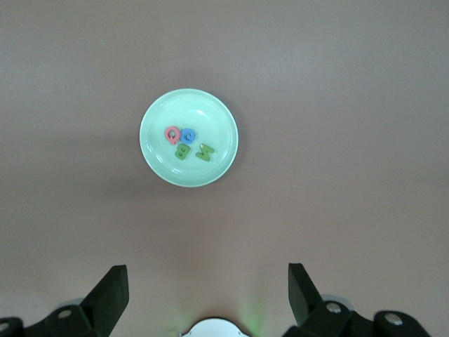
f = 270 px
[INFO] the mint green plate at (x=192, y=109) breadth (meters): 0.197
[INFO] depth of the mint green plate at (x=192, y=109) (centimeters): 54.8
